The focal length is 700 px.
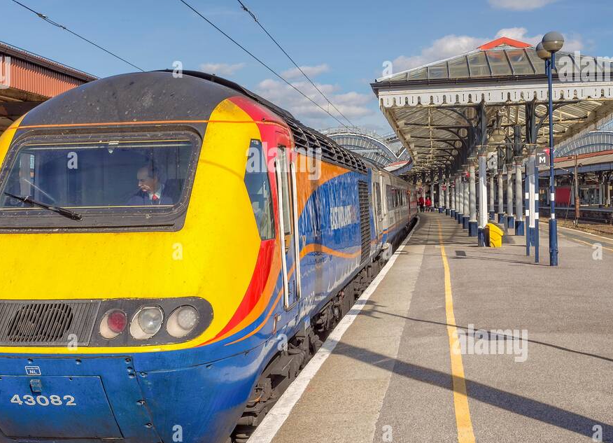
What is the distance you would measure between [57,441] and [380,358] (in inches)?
190

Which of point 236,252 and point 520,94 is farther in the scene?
point 520,94

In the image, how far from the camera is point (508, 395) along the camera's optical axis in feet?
23.2

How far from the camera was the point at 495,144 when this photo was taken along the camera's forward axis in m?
33.0

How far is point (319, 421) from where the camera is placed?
21.1 ft

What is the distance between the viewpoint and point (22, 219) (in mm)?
5324

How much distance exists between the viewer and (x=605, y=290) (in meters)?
14.2

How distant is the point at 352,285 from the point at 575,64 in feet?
43.6

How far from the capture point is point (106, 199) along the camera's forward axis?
5.48 metres

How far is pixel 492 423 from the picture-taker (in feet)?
20.5

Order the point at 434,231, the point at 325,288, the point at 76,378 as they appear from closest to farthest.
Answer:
1. the point at 76,378
2. the point at 325,288
3. the point at 434,231

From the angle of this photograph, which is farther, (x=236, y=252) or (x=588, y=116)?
(x=588, y=116)

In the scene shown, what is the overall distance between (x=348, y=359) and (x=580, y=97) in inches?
666

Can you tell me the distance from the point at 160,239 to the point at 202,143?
3.25 feet

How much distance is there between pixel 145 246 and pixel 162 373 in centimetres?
94

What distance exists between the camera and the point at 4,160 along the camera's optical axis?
5774 mm

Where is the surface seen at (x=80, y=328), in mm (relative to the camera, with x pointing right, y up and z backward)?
(-1471, -695, -4523)

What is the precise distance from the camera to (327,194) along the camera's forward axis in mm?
8905

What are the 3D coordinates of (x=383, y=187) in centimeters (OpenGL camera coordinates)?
(210, 92, -1907)

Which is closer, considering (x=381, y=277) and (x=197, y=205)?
(x=197, y=205)

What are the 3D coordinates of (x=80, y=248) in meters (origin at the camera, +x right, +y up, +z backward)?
(-1.63, -0.19, -4.99)

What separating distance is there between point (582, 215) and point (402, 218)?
5021cm

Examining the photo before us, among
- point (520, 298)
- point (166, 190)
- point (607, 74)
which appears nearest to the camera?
point (166, 190)
